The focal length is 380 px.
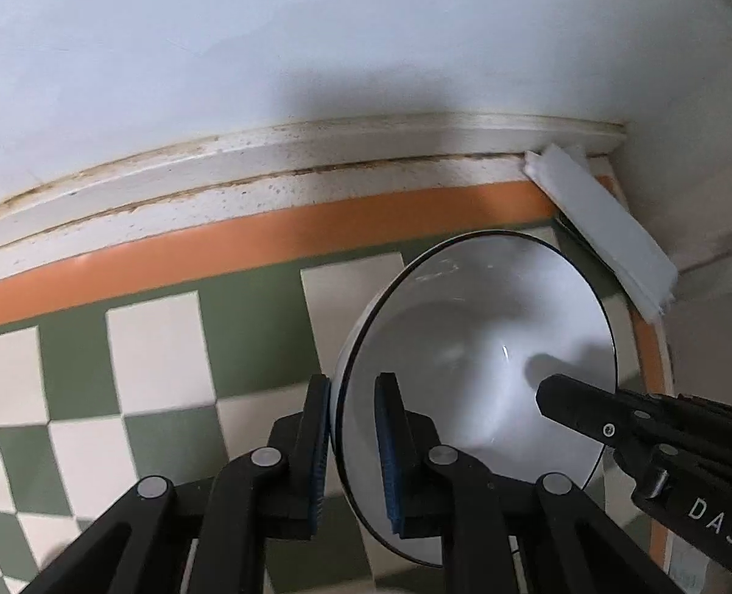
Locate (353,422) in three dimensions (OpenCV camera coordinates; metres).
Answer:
(-0.005, 0.051, 0.145)

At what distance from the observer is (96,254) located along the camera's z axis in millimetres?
231

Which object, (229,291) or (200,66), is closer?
(200,66)

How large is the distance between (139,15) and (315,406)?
0.178 metres

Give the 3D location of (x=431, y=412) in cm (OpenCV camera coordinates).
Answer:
(2.9, 5.1, 15.8)

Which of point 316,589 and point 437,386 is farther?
point 316,589

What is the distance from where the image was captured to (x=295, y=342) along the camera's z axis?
9.74 inches

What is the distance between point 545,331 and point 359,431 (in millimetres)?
89

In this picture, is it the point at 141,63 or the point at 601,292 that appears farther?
the point at 601,292

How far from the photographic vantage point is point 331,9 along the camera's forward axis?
14.2 cm

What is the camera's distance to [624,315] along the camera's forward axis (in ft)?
0.997

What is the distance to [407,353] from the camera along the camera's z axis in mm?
156

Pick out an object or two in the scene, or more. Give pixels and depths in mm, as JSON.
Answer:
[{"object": "folded white cloth", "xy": [603, 225], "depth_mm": 290}, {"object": "speckled ledge", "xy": [286, 158], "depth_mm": 251}, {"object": "white bowl", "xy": [475, 360], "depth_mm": 162}]

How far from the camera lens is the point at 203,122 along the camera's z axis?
0.202m

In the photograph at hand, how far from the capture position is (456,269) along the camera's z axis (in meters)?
0.147

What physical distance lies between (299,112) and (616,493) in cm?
43.0

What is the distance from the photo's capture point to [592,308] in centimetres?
13.0

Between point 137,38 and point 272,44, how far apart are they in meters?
0.070
